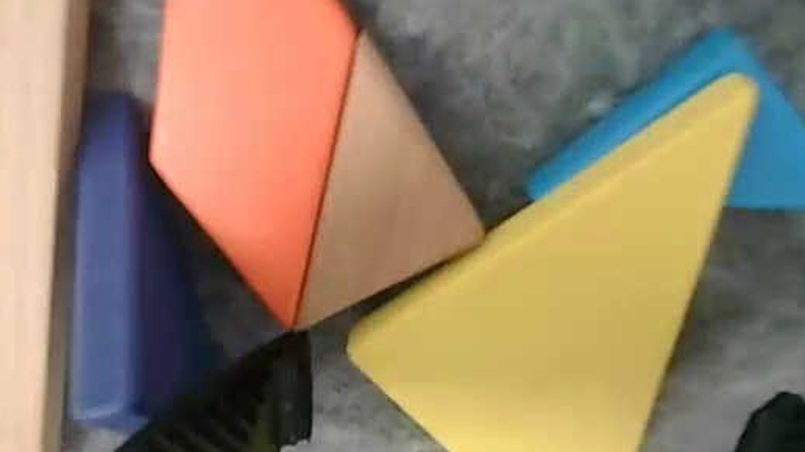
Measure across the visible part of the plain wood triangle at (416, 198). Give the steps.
Physical span ~ 2.3 cm
Opposite edges: (329, 179), (475, 211)
Span in the image = sqrt((475 - 329)**2 + (211 - 179)**2) = 149 px
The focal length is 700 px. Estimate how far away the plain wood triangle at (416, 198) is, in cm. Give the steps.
Depth = focal length * physical span / span in the image = 700 * 2.3 / 149 = 10.8 cm
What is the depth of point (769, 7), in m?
0.102
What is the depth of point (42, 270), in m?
0.109
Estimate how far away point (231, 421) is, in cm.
10.1
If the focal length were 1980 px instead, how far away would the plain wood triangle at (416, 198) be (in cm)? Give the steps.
Depth = focal length * physical span / span in the image = 1980 * 2.3 / 149 = 30.6 cm
